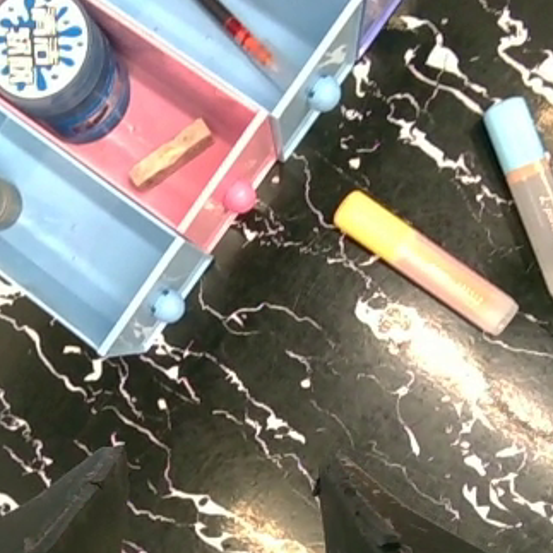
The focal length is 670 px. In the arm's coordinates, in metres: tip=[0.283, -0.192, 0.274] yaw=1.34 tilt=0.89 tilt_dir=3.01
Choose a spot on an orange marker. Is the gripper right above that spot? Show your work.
Orange marker: at (427, 261)
Spot straight below the gripper: (282, 413)
Offset right in the picture ~ 0.083 m
Offset up in the picture ~ 0.089 m
Picture right, in the arm's axes = (cos(yaw), sin(yaw)) = (cos(1.34), sin(1.34)) = (0.229, 0.973)
Picture up, in the arm's axes = (-sin(yaw), cos(yaw)) = (-0.973, 0.229)
Move = offset right * picture right + offset up * picture up = 0.083 * (0.229, 0.973) + 0.089 * (-0.973, 0.229) = (-0.068, 0.101) m
New position = tip + move = (0.283, -0.192) + (-0.068, 0.101) = (0.215, -0.091) m
Length of the move = sqrt((-0.068)**2 + 0.101**2) = 0.122 m
Lined up (within 0.02 m)? 0.122 >= 0.02, so no
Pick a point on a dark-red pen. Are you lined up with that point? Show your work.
Dark-red pen: at (214, 12)
Spot straight below the gripper: (282, 413)
Offset right in the picture ~ -0.043 m
Offset up in the picture ~ 0.244 m
Picture right, in the arm's axes = (cos(yaw), sin(yaw)) = (cos(1.34), sin(1.34)) = (0.229, 0.973)
Picture up, in the arm's axes = (-sin(yaw), cos(yaw)) = (-0.973, 0.229)
Move = offset right * picture right + offset up * picture up = -0.043 * (0.229, 0.973) + 0.244 * (-0.973, 0.229) = (-0.247, 0.014) m
New position = tip + move = (0.283, -0.192) + (-0.247, 0.014) = (0.036, -0.178) m
Length of the move = sqrt((-0.247)**2 + 0.014**2) = 0.247 m
Lined up (within 0.02 m)? 0.247 >= 0.02, so no
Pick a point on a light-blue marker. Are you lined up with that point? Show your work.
Light-blue marker: at (536, 196)
Spot straight below the gripper: (282, 413)
Offset right in the picture ~ 0.143 m
Offset up in the picture ~ 0.126 m
Picture right, in the arm's axes = (cos(yaw), sin(yaw)) = (cos(1.34), sin(1.34)) = (0.229, 0.973)
Picture up, in the arm's axes = (-sin(yaw), cos(yaw)) = (-0.973, 0.229)
Move = offset right * picture right + offset up * picture up = 0.143 * (0.229, 0.973) + 0.126 * (-0.973, 0.229) = (-0.090, 0.168) m
New position = tip + move = (0.283, -0.192) + (-0.090, 0.168) = (0.193, -0.024) m
Length of the move = sqrt((-0.090)**2 + 0.168**2) = 0.191 m
Lined up (within 0.02 m)? 0.191 >= 0.02, so no
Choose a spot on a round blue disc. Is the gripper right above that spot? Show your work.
Round blue disc: at (45, 55)
Spot straight below the gripper: (282, 413)
Offset right in the picture ~ -0.124 m
Offset up in the picture ~ 0.191 m
Picture right, in the arm's axes = (cos(yaw), sin(yaw)) = (cos(1.34), sin(1.34)) = (0.229, 0.973)
Picture up, in the arm's axes = (-sin(yaw), cos(yaw)) = (-0.973, 0.229)
Move = offset right * picture right + offset up * picture up = -0.124 * (0.229, 0.973) + 0.191 * (-0.973, 0.229) = (-0.214, -0.077) m
New position = tip + move = (0.283, -0.192) + (-0.214, -0.077) = (0.069, -0.269) m
Length of the move = sqrt((-0.214)**2 + (-0.077)**2) = 0.227 m
Lined up (within 0.02 m)? 0.227 >= 0.02, so no
